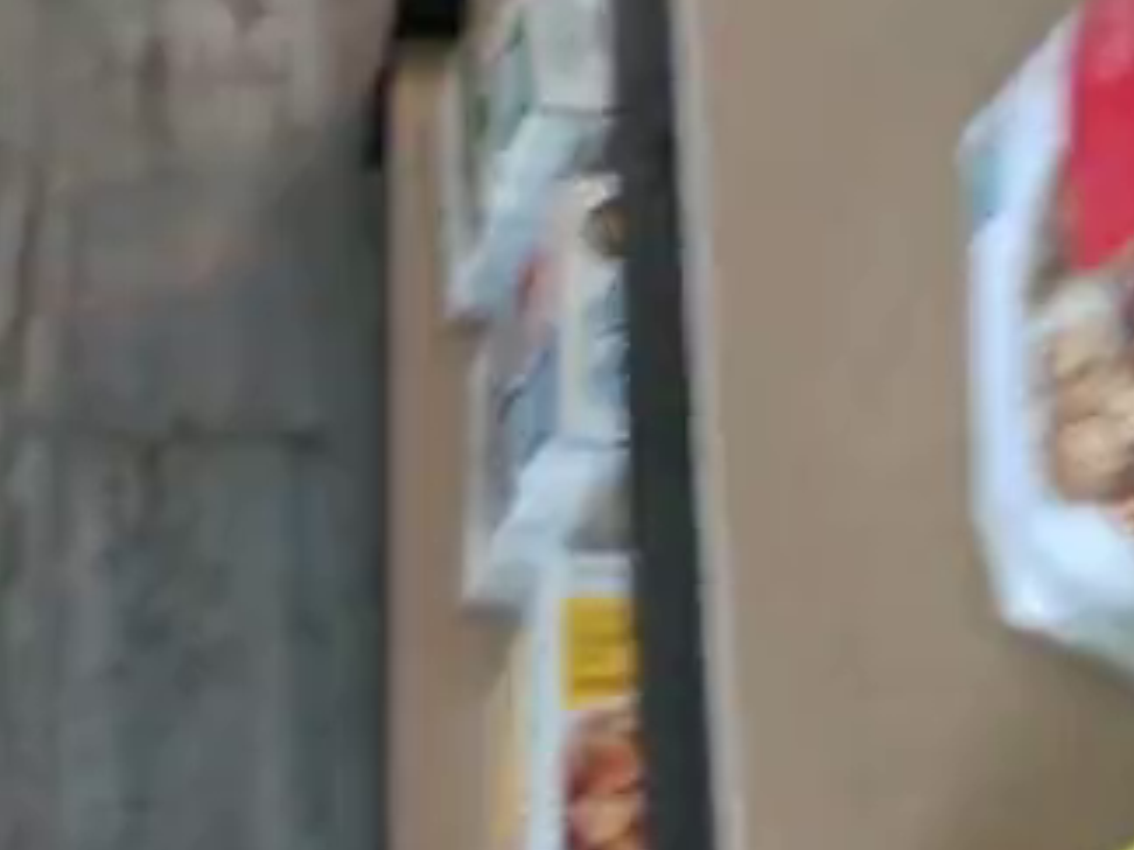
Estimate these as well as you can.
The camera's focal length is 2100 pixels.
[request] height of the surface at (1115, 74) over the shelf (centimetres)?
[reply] ~5.7 centimetres
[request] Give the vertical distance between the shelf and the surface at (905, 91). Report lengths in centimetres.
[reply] ~0.0 centimetres
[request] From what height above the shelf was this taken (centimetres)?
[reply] ~32.5 centimetres
